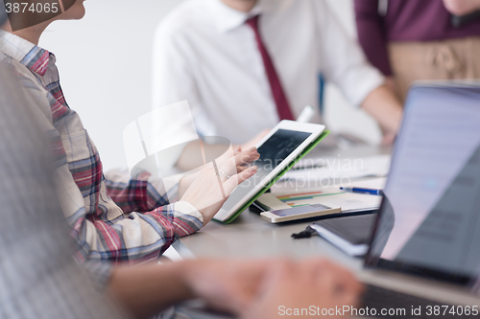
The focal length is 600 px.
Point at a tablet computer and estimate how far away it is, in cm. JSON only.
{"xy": [273, 164], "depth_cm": 103.7}
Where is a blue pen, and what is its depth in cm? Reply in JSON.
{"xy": [362, 191], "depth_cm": 110.4}
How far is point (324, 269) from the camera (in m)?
0.64
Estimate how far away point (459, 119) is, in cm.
77.3
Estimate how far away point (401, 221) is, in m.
0.79
